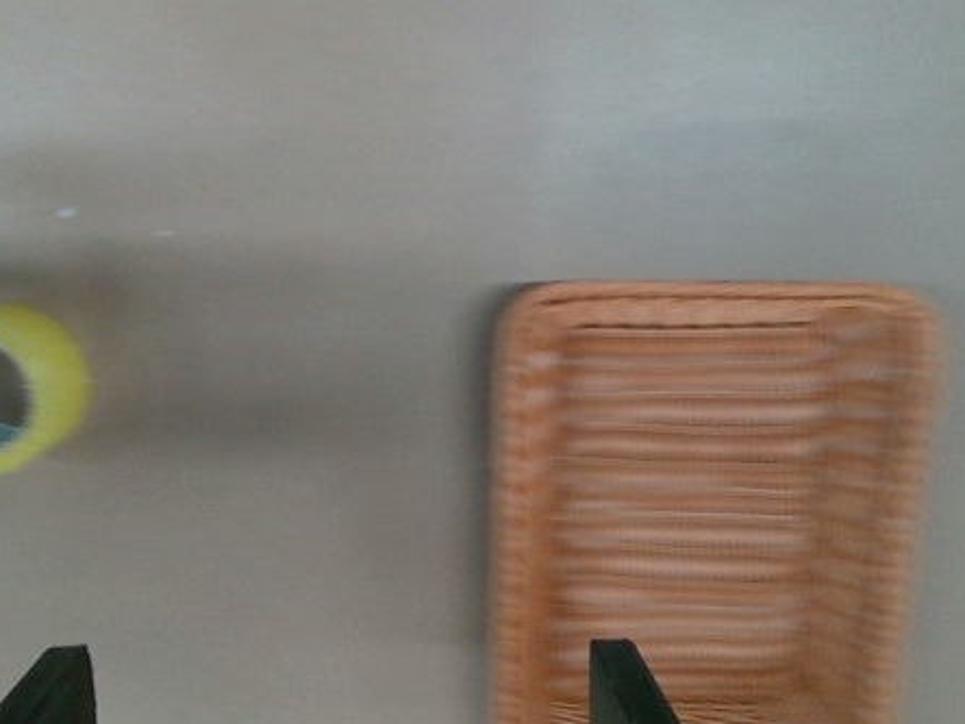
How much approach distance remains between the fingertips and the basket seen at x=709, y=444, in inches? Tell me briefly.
Something like 15.2 inches.
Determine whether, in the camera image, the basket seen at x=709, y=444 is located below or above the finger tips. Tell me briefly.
In the camera image, the basket seen at x=709, y=444 is above the finger tips.
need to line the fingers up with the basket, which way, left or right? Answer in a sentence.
That's right.
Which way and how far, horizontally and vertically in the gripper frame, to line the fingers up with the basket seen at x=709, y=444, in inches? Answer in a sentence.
It's 8.6 inches right and 1.8 inches down.
